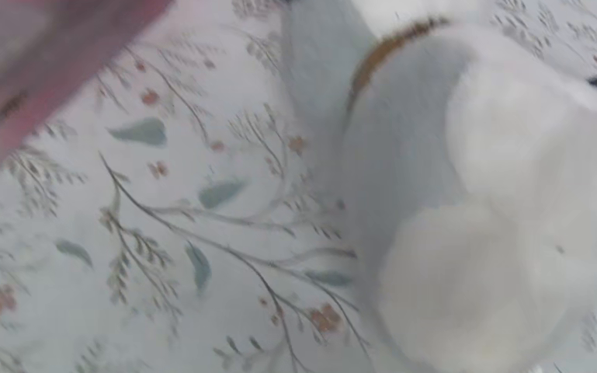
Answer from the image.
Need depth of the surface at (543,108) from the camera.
17.4 centimeters

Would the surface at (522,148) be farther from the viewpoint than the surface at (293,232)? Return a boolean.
false

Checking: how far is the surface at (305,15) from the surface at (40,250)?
17.3 centimeters

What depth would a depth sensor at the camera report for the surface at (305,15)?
26.4 centimeters

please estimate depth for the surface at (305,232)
29.3 centimeters

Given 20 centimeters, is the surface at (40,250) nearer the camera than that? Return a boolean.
false

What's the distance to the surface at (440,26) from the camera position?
23.3 centimeters

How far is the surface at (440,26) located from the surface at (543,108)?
7.5 centimeters

